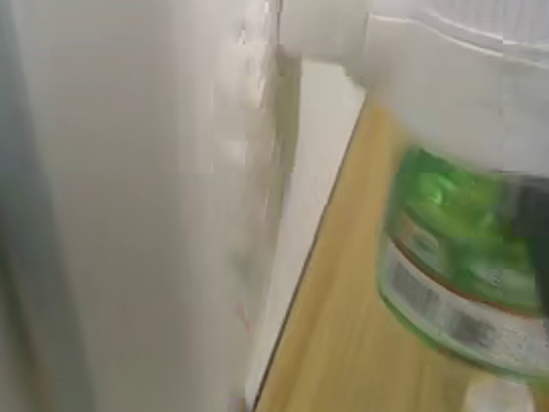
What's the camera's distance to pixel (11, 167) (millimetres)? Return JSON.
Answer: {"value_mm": 91}
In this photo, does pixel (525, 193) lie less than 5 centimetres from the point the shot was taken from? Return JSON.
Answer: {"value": false}
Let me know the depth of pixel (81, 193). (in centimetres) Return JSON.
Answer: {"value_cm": 9.2}
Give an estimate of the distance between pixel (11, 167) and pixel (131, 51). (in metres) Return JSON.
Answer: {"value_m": 0.023}
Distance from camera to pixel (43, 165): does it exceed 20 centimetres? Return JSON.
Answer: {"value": false}
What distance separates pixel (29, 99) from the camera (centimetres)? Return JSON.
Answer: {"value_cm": 8.5}
